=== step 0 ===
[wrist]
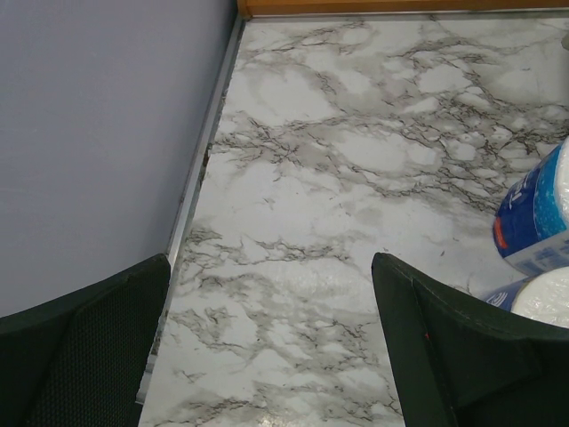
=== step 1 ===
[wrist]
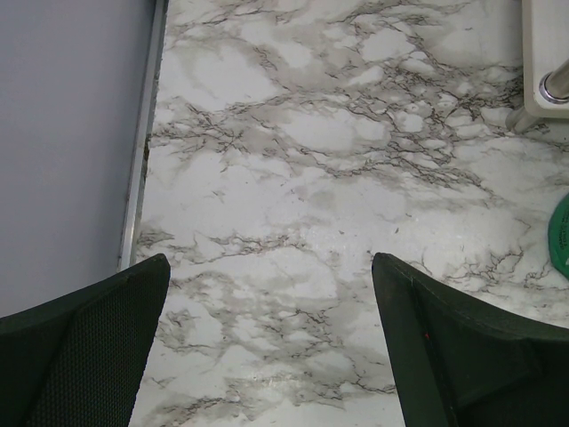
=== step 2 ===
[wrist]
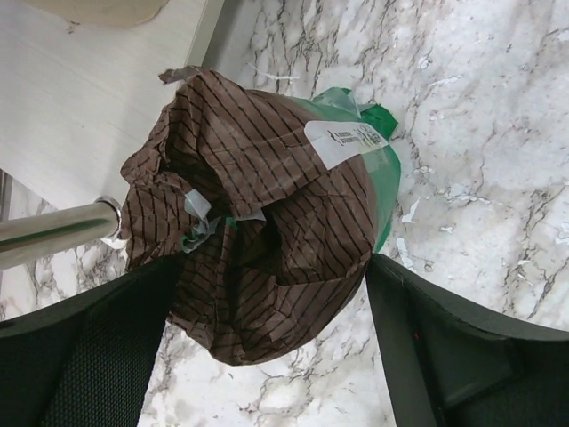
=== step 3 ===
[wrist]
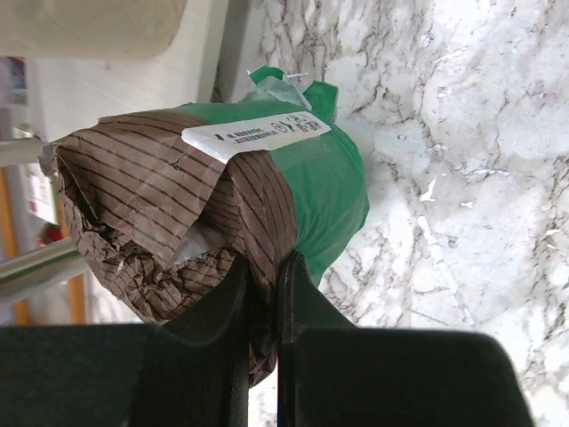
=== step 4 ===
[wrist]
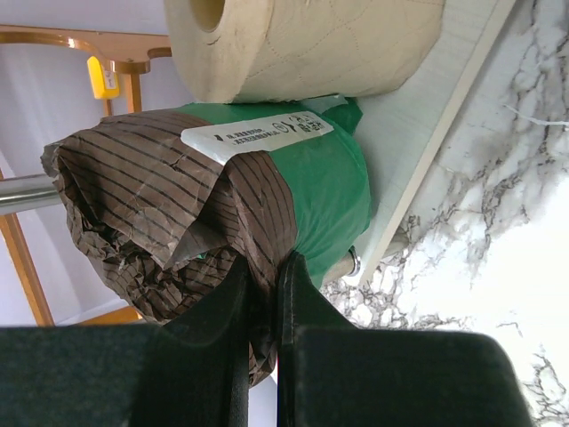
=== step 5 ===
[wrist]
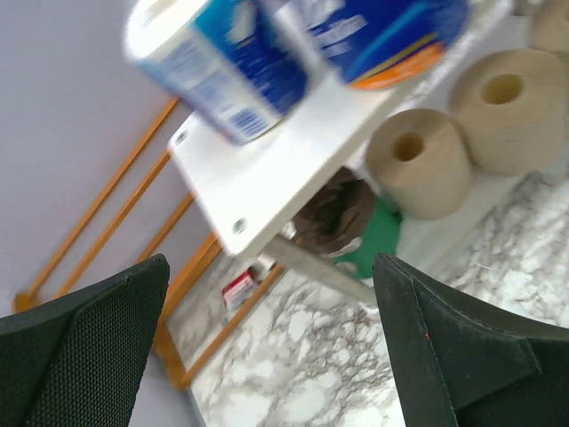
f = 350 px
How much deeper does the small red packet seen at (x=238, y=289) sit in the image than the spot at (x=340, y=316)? 0.093 metres
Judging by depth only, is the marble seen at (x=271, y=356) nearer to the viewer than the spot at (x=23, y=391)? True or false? false
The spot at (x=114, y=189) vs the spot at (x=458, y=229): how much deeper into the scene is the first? 0.115 metres
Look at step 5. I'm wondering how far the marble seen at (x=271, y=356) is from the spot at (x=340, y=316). 0.148 metres
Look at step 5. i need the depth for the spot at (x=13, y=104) 0.457 metres
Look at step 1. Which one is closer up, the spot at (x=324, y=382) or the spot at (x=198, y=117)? the spot at (x=324, y=382)
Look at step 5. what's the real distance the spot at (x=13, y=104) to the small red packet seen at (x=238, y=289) 0.445 metres
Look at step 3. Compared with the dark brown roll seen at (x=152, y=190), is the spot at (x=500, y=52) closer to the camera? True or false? false
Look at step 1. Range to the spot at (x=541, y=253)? 0.331 metres
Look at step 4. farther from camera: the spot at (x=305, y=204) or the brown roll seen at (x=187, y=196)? the spot at (x=305, y=204)
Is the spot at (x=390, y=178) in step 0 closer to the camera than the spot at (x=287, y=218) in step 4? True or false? false
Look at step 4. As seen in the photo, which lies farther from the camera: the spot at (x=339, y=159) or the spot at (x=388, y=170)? the spot at (x=388, y=170)
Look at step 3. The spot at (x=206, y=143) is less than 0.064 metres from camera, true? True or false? false
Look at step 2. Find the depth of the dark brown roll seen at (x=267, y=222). 0.133 metres
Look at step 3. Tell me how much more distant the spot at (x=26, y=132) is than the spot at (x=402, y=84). 0.111 metres
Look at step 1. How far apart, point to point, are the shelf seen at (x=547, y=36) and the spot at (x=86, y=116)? 0.437 metres
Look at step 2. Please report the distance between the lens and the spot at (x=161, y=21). 0.201 metres
